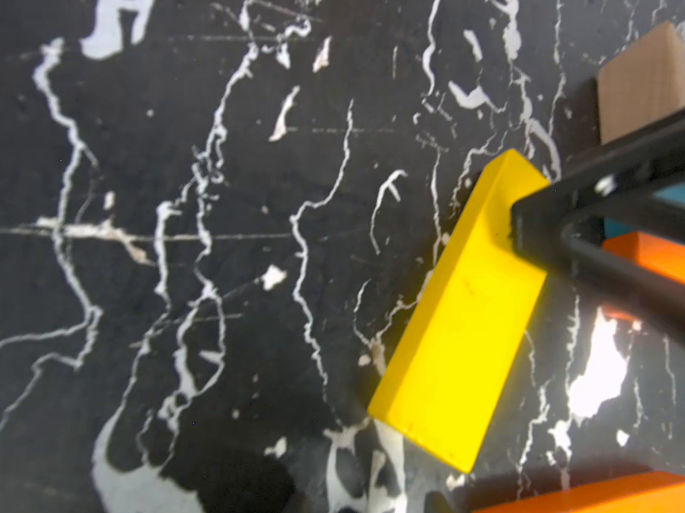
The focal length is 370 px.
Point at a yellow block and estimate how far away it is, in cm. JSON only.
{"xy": [445, 377], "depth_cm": 9.9}
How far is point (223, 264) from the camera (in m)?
0.099
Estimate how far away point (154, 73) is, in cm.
9.9
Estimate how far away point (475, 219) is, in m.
0.110
